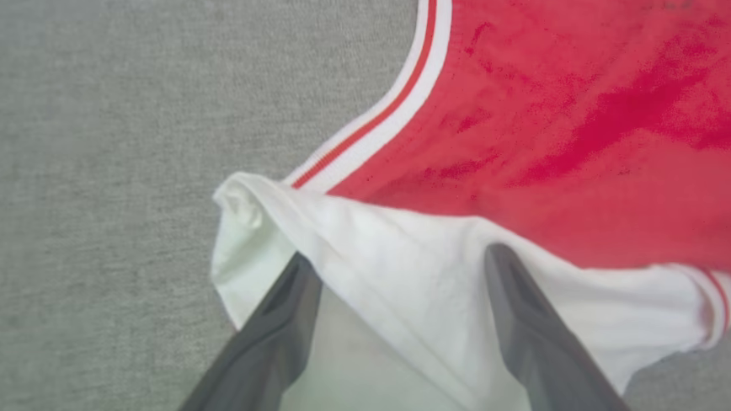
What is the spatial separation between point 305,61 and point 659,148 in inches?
5.59

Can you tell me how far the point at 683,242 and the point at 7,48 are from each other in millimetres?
258

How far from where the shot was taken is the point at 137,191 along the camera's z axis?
14.2 centimetres

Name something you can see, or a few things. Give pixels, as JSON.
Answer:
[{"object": "white sleeve", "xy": [389, 343]}]

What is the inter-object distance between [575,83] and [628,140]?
31 millimetres

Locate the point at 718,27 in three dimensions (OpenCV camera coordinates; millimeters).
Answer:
(149, -77, 156)

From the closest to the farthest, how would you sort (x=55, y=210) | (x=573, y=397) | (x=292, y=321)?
(x=573, y=397) → (x=292, y=321) → (x=55, y=210)

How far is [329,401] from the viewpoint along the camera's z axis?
11.0 centimetres

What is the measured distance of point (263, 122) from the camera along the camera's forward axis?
0.505ft

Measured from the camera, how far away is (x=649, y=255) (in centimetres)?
11.9

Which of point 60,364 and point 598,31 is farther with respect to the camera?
point 598,31

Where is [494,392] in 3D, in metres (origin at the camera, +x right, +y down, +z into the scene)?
(0.034, 0.050, 0.104)

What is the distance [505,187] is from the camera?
0.463ft

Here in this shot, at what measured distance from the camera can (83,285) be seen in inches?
5.04

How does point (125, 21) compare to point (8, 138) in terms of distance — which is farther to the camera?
point (125, 21)

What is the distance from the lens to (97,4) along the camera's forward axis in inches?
7.31

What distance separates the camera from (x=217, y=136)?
15.1 centimetres

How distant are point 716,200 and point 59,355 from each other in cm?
20.8
